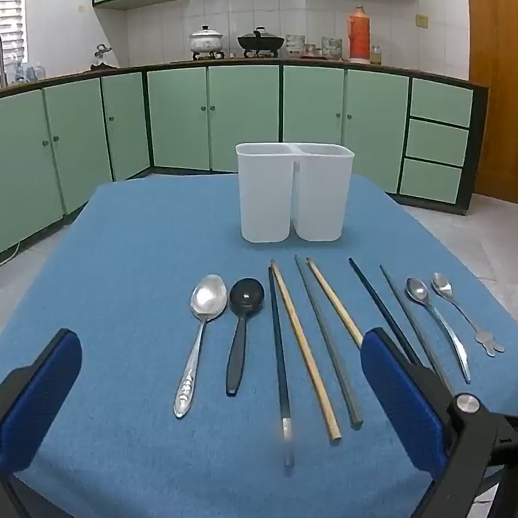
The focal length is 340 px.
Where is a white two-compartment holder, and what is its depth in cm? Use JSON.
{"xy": [294, 192], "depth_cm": 43.2}
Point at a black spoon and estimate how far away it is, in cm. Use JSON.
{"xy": [240, 330], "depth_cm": 30.0}
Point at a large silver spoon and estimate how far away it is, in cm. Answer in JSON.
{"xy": [200, 341], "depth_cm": 29.6}
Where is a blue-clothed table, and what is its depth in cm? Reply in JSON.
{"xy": [137, 275], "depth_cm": 39.5}
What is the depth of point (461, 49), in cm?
158.9
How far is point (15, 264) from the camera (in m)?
1.379
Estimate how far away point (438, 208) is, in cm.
170.6
